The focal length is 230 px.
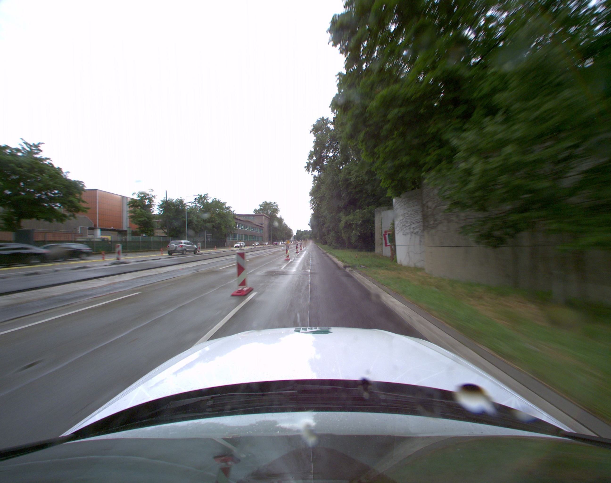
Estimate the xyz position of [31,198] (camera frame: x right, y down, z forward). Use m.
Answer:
(-25.13, -3.69, 20.62)

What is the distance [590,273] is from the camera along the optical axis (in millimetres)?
5696

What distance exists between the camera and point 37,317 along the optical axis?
4619 millimetres

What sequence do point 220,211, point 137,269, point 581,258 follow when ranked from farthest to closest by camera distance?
point 220,211 → point 137,269 → point 581,258

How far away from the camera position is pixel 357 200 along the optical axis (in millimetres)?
33112

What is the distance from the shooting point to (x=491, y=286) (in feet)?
22.6

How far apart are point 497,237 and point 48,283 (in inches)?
561

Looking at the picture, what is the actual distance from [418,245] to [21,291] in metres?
15.9

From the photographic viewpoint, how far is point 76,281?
347 inches

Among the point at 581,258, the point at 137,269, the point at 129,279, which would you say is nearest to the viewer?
the point at 581,258

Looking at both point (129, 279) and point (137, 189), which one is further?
point (137, 189)

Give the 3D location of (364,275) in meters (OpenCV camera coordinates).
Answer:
(2.25, 1.42, 9.43)

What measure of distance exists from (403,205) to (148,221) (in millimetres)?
41182

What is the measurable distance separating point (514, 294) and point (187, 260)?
62.5 feet

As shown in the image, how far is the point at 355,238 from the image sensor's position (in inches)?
986

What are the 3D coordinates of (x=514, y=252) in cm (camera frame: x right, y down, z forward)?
(620, 38, 692)

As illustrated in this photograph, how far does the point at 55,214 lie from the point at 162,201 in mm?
22405

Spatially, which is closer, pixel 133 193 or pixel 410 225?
pixel 410 225

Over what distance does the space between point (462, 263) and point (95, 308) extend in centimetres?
1056

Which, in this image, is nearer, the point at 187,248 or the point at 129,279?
the point at 129,279

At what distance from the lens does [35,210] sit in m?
21.4

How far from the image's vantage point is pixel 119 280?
9.21m

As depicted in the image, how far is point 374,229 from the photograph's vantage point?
79.9ft
